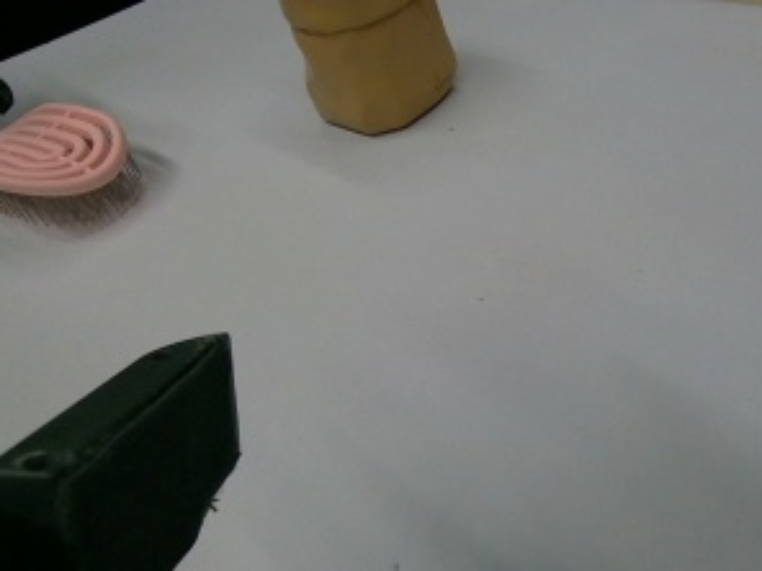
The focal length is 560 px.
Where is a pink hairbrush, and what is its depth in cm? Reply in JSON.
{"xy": [52, 171], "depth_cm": 27.9}
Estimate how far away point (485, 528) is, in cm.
15.7
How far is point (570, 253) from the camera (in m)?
0.225
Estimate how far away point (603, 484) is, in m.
0.160
